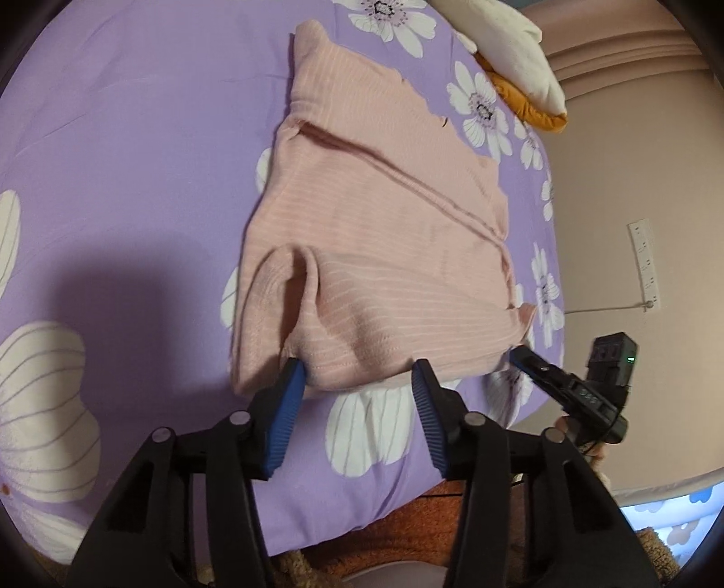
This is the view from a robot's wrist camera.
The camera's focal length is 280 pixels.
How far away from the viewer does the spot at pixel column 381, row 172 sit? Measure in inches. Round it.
I'd say 8 in.
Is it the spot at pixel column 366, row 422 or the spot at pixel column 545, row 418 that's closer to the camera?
Closer: the spot at pixel column 366, row 422
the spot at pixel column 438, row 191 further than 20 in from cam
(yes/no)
no
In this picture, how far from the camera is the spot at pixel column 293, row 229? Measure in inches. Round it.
Somewhere near 6 in.
